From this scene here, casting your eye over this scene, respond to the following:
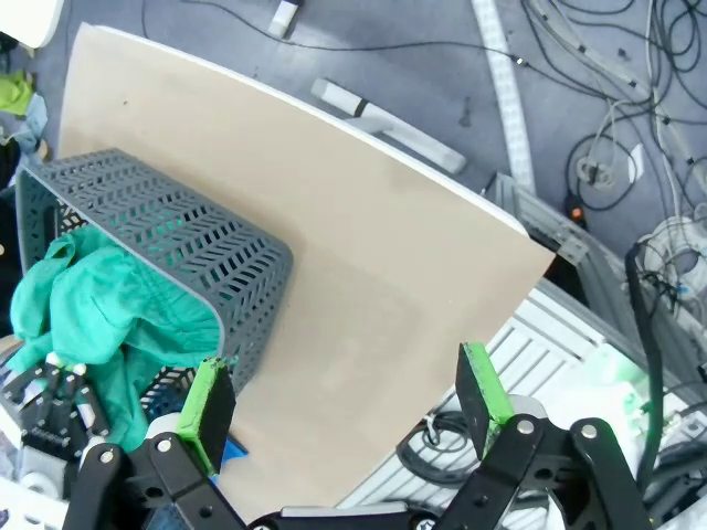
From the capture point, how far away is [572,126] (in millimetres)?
943

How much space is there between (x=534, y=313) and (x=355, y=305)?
9.50 inches

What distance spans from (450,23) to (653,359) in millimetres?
987

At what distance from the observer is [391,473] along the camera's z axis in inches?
26.79

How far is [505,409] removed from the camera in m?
0.10

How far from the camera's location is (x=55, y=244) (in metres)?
0.33

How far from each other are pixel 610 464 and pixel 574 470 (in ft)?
0.04

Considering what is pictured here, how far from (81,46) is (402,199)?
0.44 m

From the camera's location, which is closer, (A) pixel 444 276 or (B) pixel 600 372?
(A) pixel 444 276

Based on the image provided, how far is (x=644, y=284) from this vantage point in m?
0.99

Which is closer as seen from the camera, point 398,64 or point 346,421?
point 346,421

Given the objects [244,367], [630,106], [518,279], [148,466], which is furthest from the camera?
[630,106]

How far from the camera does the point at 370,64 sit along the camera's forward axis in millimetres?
1083

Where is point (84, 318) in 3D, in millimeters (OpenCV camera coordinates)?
(-230, 38, 289)

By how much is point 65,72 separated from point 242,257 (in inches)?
81.51

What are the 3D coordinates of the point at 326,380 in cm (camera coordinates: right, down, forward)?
(-2.9, 11.6, 42.8)

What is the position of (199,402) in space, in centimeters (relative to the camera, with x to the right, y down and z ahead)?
(-4.5, 3.8, 10.8)

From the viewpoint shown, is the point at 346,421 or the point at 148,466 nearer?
the point at 148,466

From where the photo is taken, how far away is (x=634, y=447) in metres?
0.42

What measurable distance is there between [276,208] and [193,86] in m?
0.15

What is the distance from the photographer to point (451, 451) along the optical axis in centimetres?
59.3

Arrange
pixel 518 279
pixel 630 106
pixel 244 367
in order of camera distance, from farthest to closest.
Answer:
pixel 630 106 → pixel 244 367 → pixel 518 279

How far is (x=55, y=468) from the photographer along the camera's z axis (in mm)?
254
